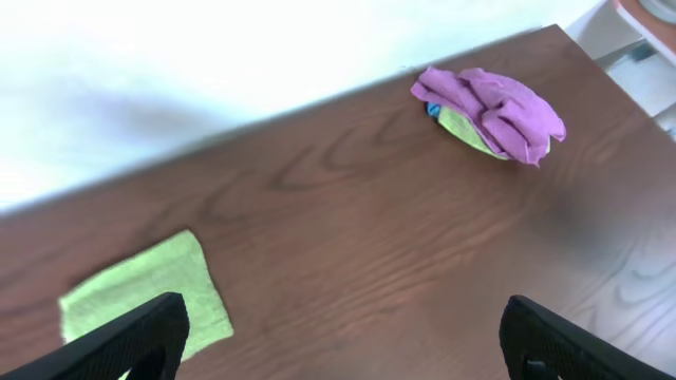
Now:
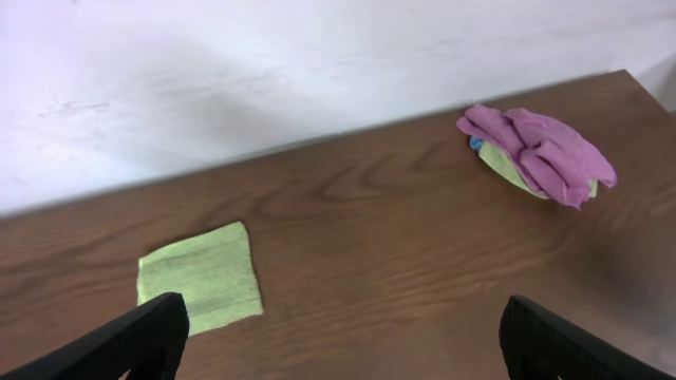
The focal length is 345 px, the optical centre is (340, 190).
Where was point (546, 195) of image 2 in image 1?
[508, 156]
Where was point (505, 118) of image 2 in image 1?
[460, 80]
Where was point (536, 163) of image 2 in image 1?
[498, 124]
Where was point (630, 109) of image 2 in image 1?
[565, 62]
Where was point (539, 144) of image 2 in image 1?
[500, 104]
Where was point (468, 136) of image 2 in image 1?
[425, 103]
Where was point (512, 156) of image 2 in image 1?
[473, 120]
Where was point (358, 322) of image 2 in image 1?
[343, 320]
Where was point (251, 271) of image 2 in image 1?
[212, 287]
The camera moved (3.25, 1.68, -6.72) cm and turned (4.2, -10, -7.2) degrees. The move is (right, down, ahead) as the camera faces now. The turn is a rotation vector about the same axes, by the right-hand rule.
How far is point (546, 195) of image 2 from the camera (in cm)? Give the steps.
Same point in image 1: (508, 156)
Lens distortion: small
Without the rotation = (508, 156) rotated by (-4.2, 10, 7.2) degrees = (591, 207)
Parallax in x = 591 - 546 = 45 px
Pixels from centre = 591 - 340 = 251 px
Depth = (focal length × move right - pixels from centre × move ahead) / parallax = (345 × 3.25 - 251 × (-6.72)) / 45 = (1121.25 - (-1686.72)) / 45 = 2807.97 / 45 = 62.4 cm
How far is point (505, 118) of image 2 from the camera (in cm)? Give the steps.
Same point in image 1: (460, 80)
Lens distortion: small
Without the rotation = (460, 80) rotated by (-4.2, 10, 7.2) degrees = (542, 120)
Parallax in x = 542 - 505 = 37 px
Pixels from centre = 542 - 340 = 202 px
Depth = (focal length × move right - pixels from centre × move ahead) / parallax = (345 × 3.25 - 202 × (-6.72)) / 37 = (1121.25 - (-1357.44)) / 37 = 2478.69 / 37 = 67.0 cm
